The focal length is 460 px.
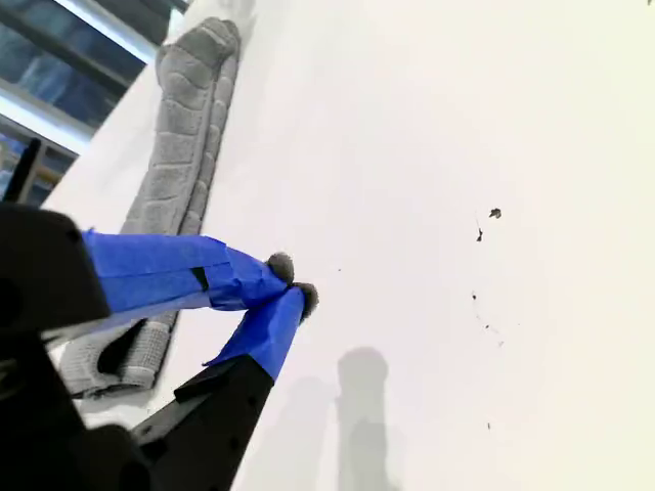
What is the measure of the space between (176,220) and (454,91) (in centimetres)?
20.7

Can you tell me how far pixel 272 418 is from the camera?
185mm

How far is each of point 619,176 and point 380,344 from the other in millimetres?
89

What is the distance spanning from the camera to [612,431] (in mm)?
105

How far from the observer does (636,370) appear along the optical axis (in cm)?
10.7

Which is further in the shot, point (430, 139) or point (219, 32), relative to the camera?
point (219, 32)

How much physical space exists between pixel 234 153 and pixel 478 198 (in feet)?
0.686

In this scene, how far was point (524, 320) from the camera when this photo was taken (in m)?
0.130

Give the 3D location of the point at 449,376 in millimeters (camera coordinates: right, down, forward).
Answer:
(35, 40, 139)

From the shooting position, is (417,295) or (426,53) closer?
(417,295)

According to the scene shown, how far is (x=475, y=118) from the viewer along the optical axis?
6.89 inches

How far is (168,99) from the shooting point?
0.355 m

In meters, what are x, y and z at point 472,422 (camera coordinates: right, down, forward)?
(0.039, 0.049, 0.128)

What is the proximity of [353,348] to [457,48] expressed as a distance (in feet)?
0.438

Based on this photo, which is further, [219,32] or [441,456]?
[219,32]

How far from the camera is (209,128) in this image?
1.176 ft

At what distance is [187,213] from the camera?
1.047ft

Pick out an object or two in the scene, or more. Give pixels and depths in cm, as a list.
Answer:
- towel (185,153): 34.4 cm
